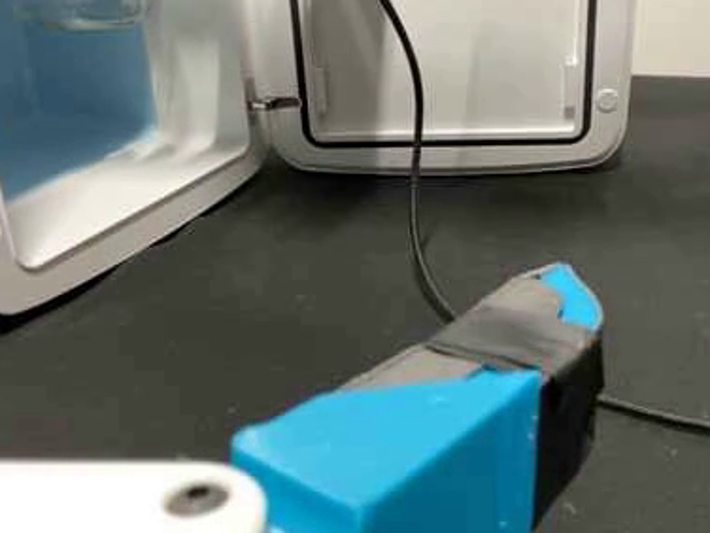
Along the camera's viewing axis, the spot at pixel x=40, y=239 is 506 millimeters out.
Along the camera's viewing axis, the spot at pixel x=495, y=161 is 607 millimeters out.
Measured from the camera, the spot at pixel x=582, y=140 sits behind the spot at pixel x=454, y=275 by 110 millimeters.
The actual distance between the spot at pixel x=40, y=239 and the spot at pixel x=454, y=275 is close to 237 millimeters.
The range from the camera to the spot at pixel x=182, y=8 is 605 millimeters.
